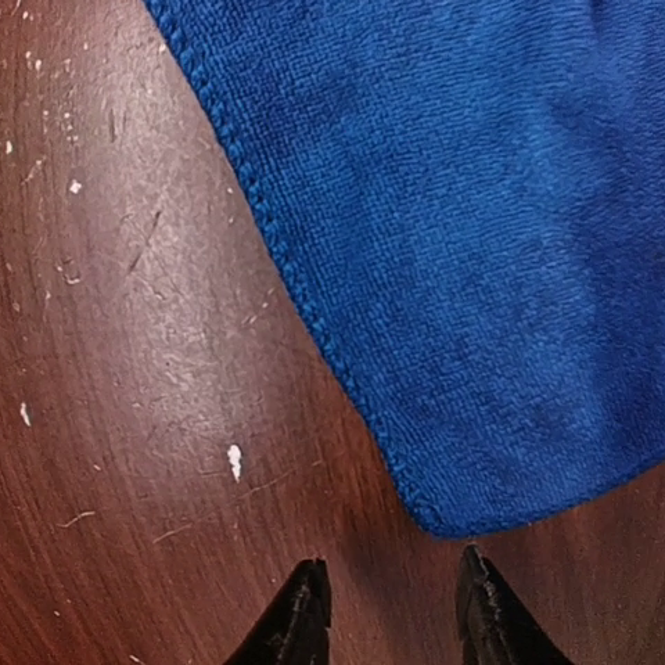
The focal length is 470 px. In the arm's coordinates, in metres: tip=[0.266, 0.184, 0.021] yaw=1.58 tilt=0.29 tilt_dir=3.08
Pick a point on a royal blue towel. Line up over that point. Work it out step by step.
Royal blue towel: at (538, 214)
Going straight down, the gripper lands at: (392, 547)
Error right in the picture ≈ 0.032 m
Error up in the picture ≈ 0.078 m
Picture right, in the arm's axes = (cos(yaw), sin(yaw)) = (cos(1.58), sin(1.58)) = (-0.009, 1.000)
Picture up, in the arm's axes = (-sin(yaw), cos(yaw)) = (-1.000, -0.009)
Move = error right * picture right + error up * picture up = 0.032 * (-0.009, 1.000) + 0.078 * (-1.000, -0.009) = (-0.078, 0.031) m
Target = tip + move = (0.266, 0.184) + (-0.078, 0.031) = (0.188, 0.215) m
Length of the move = sqrt((-0.078)^2 + 0.031^2) = 0.084 m
Lined up before moving (within 0.02 m)? 0.084 >= 0.02, so no
